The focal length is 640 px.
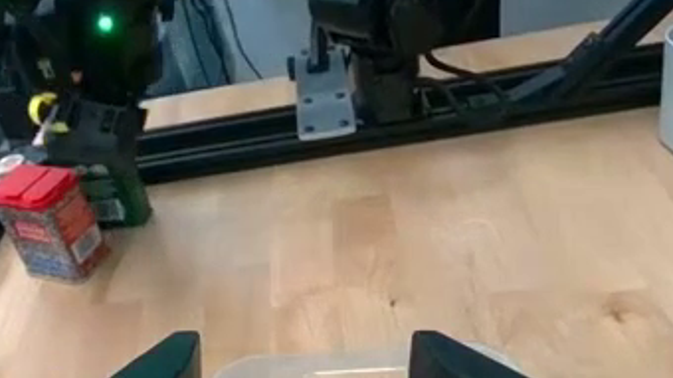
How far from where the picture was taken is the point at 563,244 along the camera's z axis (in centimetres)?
45.5

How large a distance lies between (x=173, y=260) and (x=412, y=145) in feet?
0.760

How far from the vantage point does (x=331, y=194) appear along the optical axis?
0.537m

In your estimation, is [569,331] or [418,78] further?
[418,78]

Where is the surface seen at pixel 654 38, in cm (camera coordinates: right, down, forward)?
(28.7, -13.5, 65.1)

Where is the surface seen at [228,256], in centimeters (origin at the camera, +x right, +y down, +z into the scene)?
(-8.4, 5.2, 48.8)

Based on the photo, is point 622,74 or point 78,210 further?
point 622,74

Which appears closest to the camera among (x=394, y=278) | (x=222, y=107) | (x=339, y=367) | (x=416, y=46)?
(x=339, y=367)

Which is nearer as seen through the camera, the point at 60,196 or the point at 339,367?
the point at 339,367

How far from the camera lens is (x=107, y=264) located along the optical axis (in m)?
0.498

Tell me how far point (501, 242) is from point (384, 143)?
0.522 feet

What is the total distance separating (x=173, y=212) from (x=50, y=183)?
0.117 meters

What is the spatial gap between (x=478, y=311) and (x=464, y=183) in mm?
140

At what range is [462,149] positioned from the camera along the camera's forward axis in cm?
56.5

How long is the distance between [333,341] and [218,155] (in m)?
0.242

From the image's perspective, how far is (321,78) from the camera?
0.657 m

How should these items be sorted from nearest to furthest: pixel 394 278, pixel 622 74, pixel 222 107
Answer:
pixel 394 278, pixel 622 74, pixel 222 107

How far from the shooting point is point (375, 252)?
0.472 m

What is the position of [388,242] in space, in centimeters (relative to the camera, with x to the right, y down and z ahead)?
(3.7, 4.0, 47.8)

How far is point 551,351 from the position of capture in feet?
1.250

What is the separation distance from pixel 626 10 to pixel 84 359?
48.8 cm

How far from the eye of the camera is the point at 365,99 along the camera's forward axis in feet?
1.884

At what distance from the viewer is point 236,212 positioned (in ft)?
1.749
